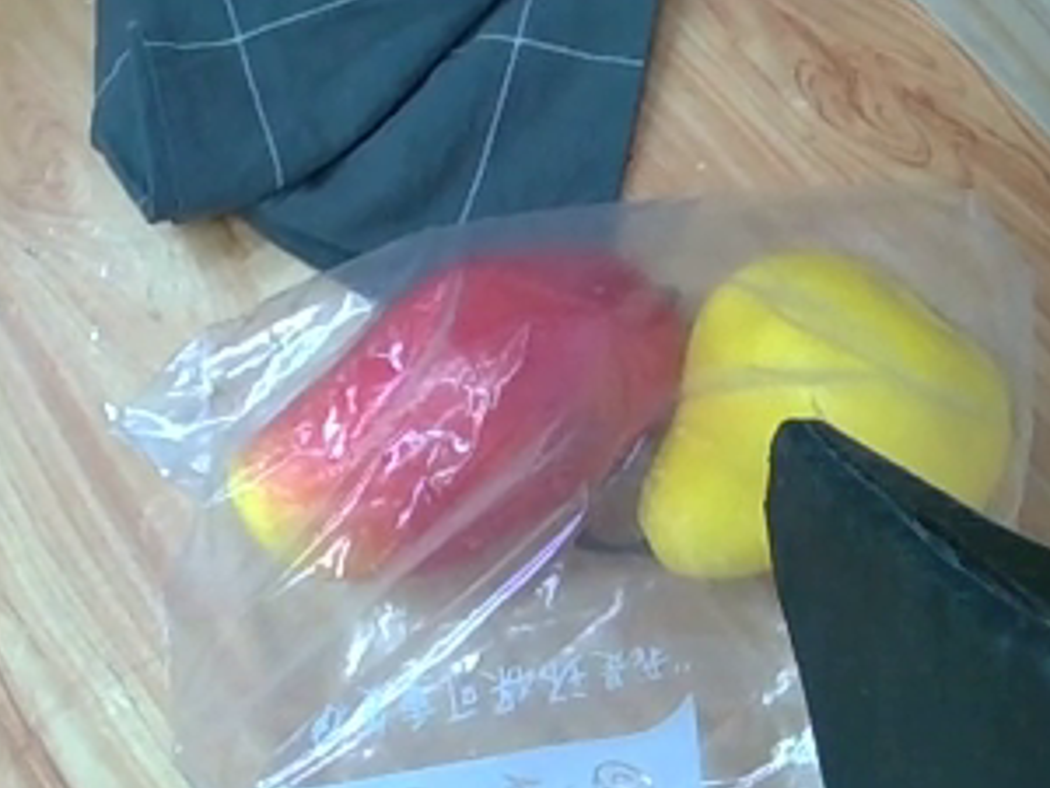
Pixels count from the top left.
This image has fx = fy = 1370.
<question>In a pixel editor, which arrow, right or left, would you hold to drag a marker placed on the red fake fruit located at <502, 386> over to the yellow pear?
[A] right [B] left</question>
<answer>[A]</answer>
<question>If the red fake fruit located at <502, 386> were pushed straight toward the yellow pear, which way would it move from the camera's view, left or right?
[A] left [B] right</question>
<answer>[B]</answer>
